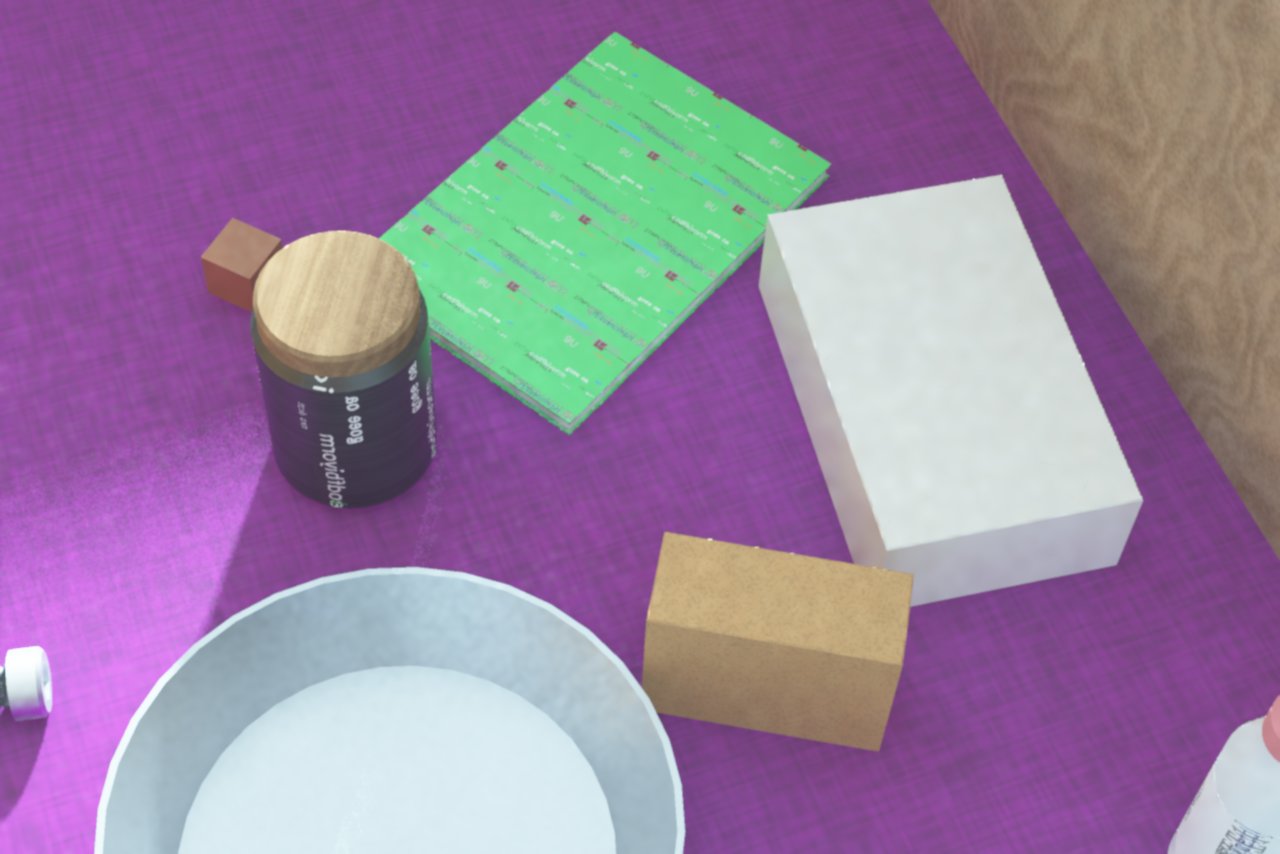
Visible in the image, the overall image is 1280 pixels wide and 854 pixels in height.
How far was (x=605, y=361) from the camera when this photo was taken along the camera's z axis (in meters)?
1.087

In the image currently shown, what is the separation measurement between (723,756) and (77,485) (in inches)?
13.04

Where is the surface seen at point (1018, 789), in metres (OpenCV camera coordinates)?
(0.166, 0.159, 0.978)

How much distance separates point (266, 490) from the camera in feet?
3.450

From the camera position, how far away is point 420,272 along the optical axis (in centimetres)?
111.4

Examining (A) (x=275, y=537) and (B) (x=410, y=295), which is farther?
(A) (x=275, y=537)

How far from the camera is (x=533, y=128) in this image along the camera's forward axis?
46.08 inches

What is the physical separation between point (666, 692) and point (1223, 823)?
241 mm

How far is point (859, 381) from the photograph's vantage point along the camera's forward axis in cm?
102.6

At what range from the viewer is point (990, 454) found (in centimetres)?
100.6

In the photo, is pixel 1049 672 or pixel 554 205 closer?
pixel 1049 672

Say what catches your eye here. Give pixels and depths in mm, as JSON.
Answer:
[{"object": "book", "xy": [596, 227], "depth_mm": 1134}]

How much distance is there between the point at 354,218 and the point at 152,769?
332 millimetres

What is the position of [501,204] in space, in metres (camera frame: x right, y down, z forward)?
(-0.071, -0.114, 1.141)

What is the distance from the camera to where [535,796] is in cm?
96.4

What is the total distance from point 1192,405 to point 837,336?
18.6cm

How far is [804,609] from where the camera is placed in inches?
36.62

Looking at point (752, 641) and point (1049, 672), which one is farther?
point (1049, 672)
